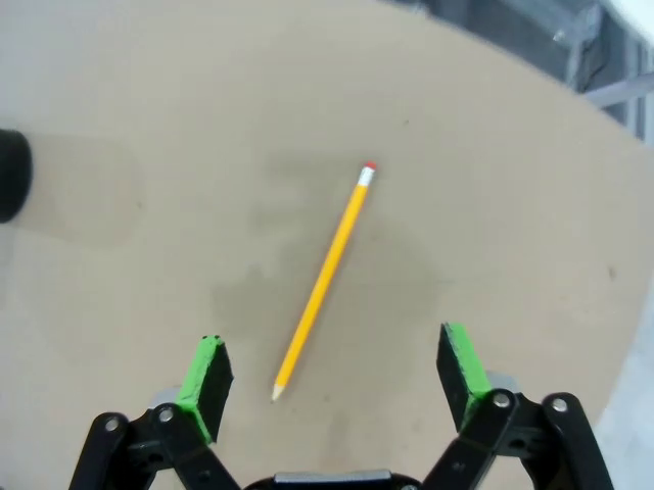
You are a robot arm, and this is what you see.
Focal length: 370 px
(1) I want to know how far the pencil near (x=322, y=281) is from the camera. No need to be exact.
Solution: 0.25 m
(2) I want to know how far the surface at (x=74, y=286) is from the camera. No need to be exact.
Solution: 0.24 m
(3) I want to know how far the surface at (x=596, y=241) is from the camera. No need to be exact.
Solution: 0.27 m
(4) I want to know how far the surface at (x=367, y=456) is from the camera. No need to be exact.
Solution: 0.28 m
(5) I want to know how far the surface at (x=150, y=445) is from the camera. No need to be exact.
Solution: 0.08 m
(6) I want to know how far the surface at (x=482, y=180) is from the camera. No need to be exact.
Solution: 0.26 m
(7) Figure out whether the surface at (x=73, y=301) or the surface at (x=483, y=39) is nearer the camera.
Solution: The surface at (x=73, y=301)
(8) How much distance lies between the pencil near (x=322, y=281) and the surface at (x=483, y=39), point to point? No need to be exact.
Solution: 1.37 m
